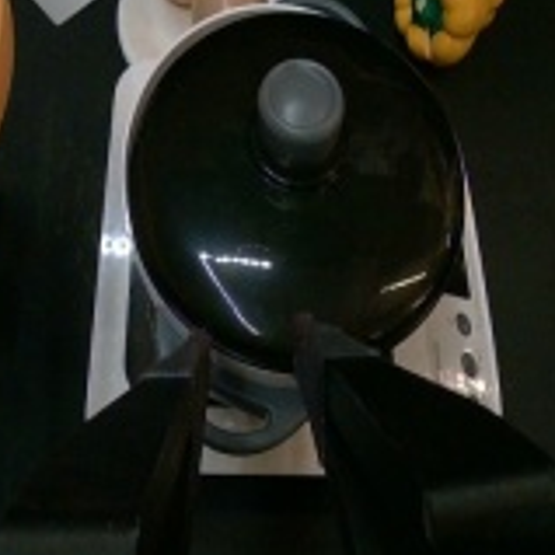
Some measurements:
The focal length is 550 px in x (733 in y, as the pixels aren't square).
How far off is the spot at pixel (33, 392) from whoever took this picture?
24.2 cm.

How far off is the spot at pixel (50, 329) from whoever took this picture?
25.2 cm.

How far off is the spot at pixel (472, 113) from whoever took this picture?
32.4 cm.

How far off is the spot at pixel (176, 137) from whoever took this picture?
16.8 cm.

How far off is the spot at pixel (5, 19) from whoever took this picture?
15.1 cm.

How far off is the spot at pixel (483, 47) from whoever took this picture?
34.1 cm.

